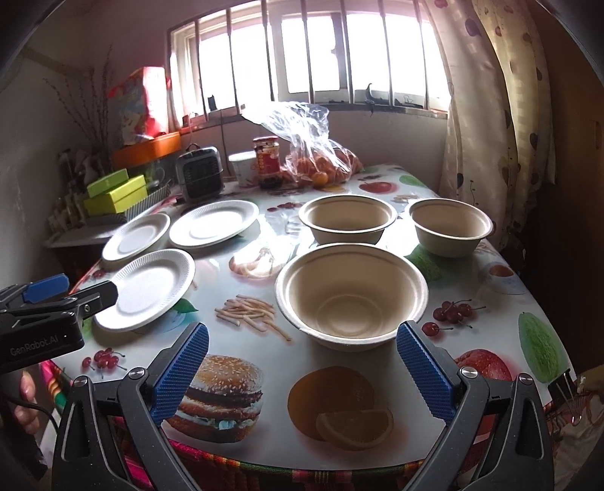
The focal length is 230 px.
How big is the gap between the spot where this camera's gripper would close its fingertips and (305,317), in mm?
83

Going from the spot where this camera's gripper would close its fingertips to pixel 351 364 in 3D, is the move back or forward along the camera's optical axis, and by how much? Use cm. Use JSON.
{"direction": "forward", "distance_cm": 4.6}

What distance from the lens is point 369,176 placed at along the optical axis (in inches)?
24.19

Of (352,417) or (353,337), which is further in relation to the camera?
(353,337)

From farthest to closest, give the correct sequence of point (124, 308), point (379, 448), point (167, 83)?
1. point (167, 83)
2. point (124, 308)
3. point (379, 448)

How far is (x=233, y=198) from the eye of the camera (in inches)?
21.71

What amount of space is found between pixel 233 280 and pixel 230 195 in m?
0.371

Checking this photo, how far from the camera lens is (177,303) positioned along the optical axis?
9.96 inches

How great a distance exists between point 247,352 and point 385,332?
127mm

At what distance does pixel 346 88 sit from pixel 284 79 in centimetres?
23.9

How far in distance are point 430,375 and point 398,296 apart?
14.4 cm

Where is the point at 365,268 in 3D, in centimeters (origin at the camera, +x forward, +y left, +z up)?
(23.8, -6.7, -1.2)

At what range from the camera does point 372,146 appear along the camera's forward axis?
2.353 feet

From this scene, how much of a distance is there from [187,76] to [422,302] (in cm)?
114.9

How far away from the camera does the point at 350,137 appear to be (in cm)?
71.2

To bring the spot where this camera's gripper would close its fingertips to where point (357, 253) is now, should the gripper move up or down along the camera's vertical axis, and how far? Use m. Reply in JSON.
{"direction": "up", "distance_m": 0.040}

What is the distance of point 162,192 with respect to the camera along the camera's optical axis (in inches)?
26.41

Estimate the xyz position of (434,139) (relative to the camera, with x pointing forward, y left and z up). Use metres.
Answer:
(0.661, -0.482, 0.425)

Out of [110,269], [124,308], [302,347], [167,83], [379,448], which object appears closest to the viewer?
[379,448]

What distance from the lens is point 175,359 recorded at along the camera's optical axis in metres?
0.075

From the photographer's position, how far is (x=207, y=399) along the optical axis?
0.502 ft

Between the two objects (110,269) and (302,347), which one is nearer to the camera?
(302,347)

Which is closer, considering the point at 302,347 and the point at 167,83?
the point at 302,347

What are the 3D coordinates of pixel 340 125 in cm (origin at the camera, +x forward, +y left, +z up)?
(69.7, -13.4, 45.0)

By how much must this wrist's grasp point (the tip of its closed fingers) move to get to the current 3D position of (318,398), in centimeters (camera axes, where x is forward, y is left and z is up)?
(2.4, -1.2, -7.1)

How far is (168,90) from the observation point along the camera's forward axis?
2.136 feet

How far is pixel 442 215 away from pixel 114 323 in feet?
1.610
